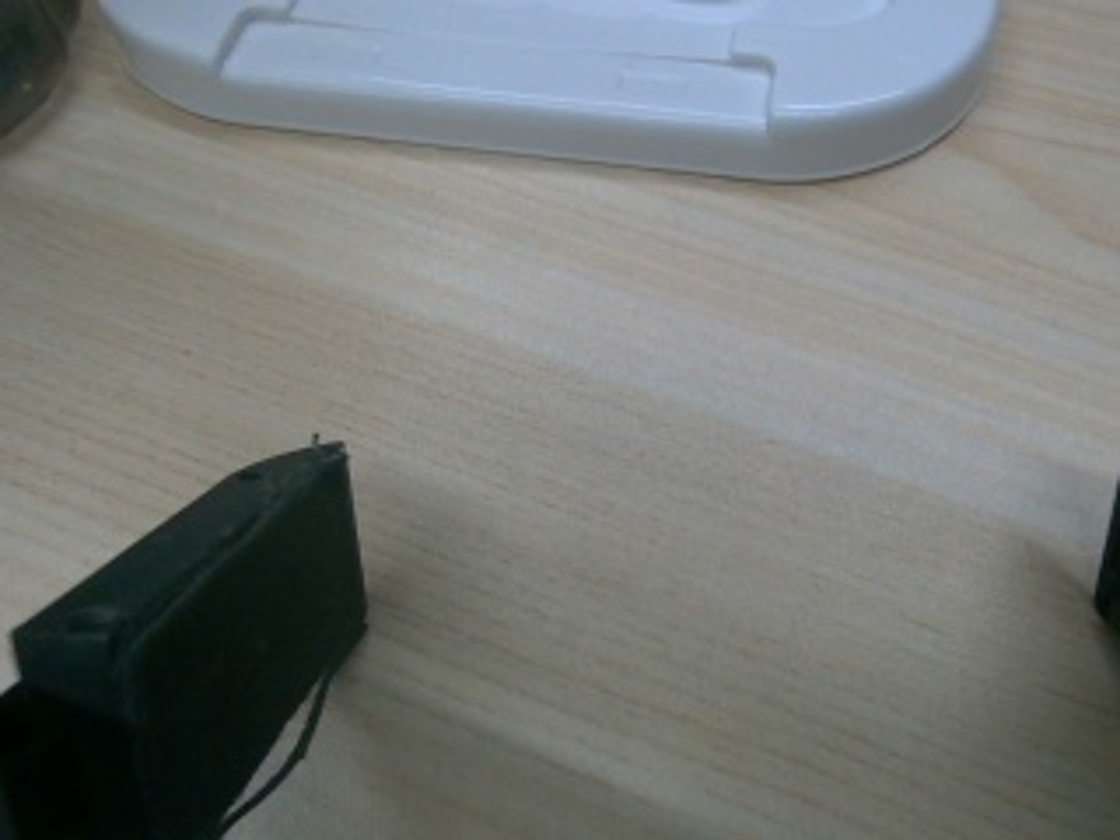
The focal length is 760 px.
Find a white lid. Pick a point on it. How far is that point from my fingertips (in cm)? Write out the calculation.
Where the fingertips would meet: at (720, 463), depth: about 11.2 cm
White lid: at (750, 89), depth: about 12.5 cm
Ahead = object depth - fingertip depth = 12.5 - 11.2 = 1.3 cm
Right of the fingertips: about 0.6 cm
Down from the fingertips: about -6.1 cm
Straight-line distance = sqrt(ahead^2 + right^2 + down^2) = sqrt(1.3^2 + 0.6^2 + (-6.1)^2) = 6.3 cm
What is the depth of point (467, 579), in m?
0.100
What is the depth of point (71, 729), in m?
0.051
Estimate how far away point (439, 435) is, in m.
0.109
